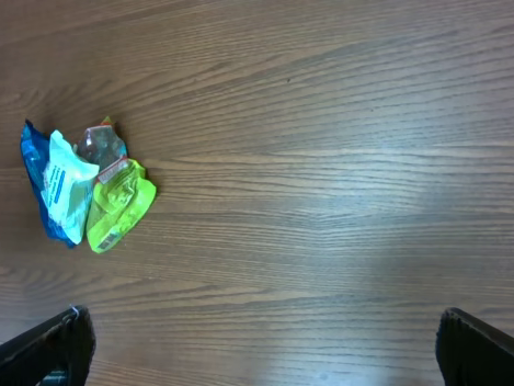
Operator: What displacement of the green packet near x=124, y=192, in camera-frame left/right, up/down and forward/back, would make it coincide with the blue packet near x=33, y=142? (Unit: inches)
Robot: Left 5.9 inches, then up 2.9 inches, then forward 1.8 inches.
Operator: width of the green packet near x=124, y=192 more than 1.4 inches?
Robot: Yes.
